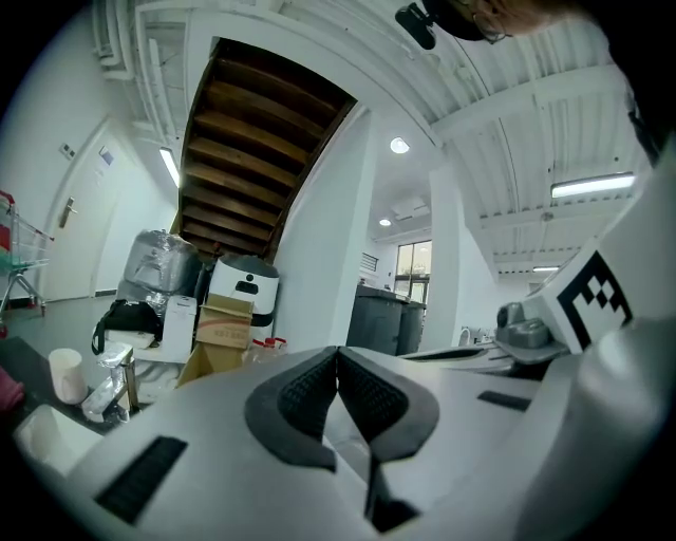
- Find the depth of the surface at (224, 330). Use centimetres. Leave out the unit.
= 80.1
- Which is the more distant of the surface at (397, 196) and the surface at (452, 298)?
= surface at (397, 196)
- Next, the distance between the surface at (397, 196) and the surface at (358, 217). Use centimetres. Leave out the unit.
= 596.3
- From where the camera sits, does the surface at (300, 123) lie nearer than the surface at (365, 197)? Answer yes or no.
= no
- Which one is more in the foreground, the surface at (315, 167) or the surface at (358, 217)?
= surface at (358, 217)
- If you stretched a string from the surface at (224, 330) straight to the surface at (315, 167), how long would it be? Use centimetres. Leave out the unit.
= 185.9
